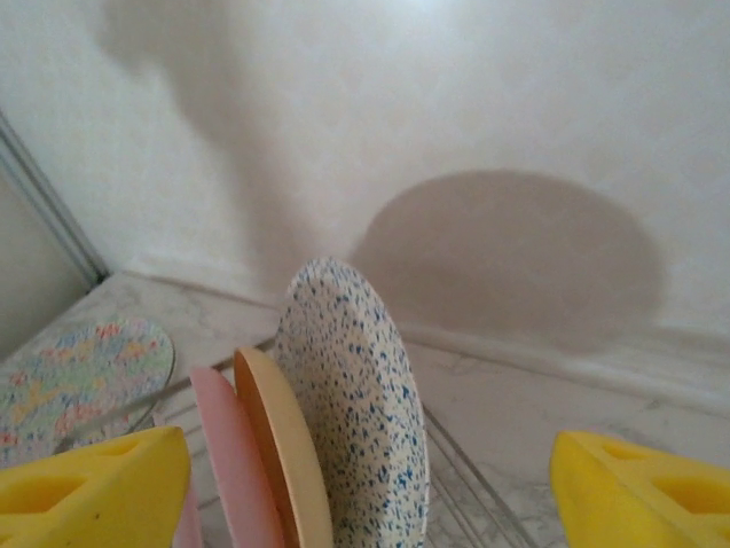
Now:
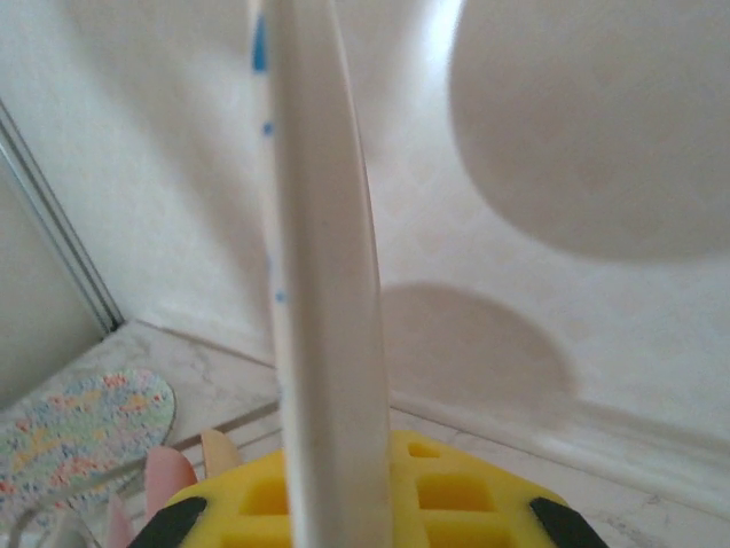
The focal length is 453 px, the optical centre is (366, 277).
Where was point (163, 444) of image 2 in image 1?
[165, 386]
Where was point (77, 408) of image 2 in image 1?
[72, 359]
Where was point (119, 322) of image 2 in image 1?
[104, 275]
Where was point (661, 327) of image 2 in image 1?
[673, 229]
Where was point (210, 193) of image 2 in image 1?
[195, 122]
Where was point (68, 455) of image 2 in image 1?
[69, 404]
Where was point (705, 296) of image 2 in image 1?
[720, 192]
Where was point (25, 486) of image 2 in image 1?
[29, 436]
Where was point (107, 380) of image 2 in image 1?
[99, 330]
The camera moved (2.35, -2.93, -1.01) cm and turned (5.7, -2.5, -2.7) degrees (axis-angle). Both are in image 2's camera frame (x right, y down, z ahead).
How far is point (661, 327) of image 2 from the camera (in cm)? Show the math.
In image 1: (673, 229)
Lens distortion: small
Without the rotation = (673, 229) rotated by (-5.7, 2.5, 2.7) degrees = (702, 289)
Disparity in x = 702 - 661 = 41 px
Pixels from centre = 702 - 366 = 336 px
Depth = (focal length * move right - pixels from centre * move ahead) / disparity = (453 * 2.35 - 336 * (-1.01)) / 41 = (1064.55 - (-339.36)) / 41 = 1403.91 / 41 = 34.2 cm
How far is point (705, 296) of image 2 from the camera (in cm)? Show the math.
In image 1: (720, 192)
Lens distortion: small
Without the rotation = (720, 192) rotated by (-5.7, 2.5, 2.7) degrees = (751, 253)
Disparity in x = 751 - 705 = 46 px
Pixels from centre = 751 - 366 = 385 px
Depth = (focal length * move right - pixels from centre * move ahead) / disparity = (453 * 2.35 - 385 * (-1.01)) / 46 = (1064.55 - (-388.85)) / 46 = 1453.4 / 46 = 31.6 cm
